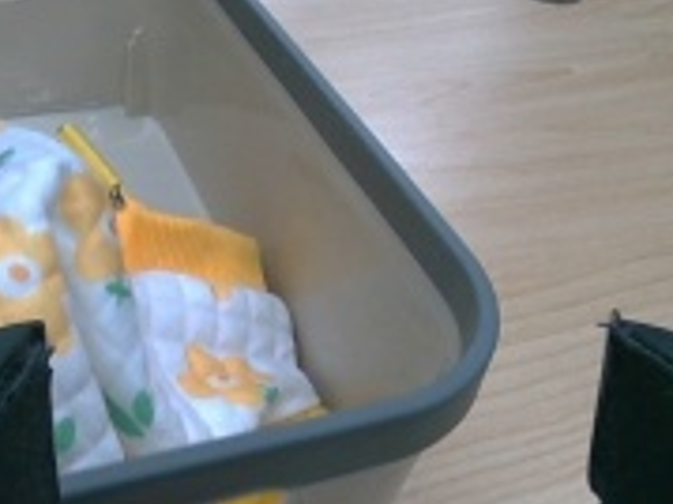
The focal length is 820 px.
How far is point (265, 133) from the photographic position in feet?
0.866

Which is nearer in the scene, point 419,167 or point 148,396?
point 148,396

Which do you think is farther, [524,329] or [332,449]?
[524,329]

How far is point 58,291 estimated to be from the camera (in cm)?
15.3

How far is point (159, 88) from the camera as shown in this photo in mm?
356

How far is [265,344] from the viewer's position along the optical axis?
0.796 ft

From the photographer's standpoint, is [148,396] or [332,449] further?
[148,396]

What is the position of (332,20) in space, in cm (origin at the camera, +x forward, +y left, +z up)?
(49.0, 0.4, 13.3)

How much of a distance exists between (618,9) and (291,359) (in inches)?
16.74

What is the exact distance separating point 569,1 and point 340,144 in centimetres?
39.9

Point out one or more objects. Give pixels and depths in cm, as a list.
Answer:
- grey plastic basket (422, 280): 19.4 cm

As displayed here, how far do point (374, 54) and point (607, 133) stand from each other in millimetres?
128

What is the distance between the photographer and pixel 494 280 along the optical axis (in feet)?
1.076

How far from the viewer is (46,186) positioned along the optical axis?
162 millimetres

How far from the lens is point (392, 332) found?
20.7 cm

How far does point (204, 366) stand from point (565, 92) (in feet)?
1.029

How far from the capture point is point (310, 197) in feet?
0.785

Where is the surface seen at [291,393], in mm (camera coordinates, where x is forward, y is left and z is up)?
(228, 13, -40)
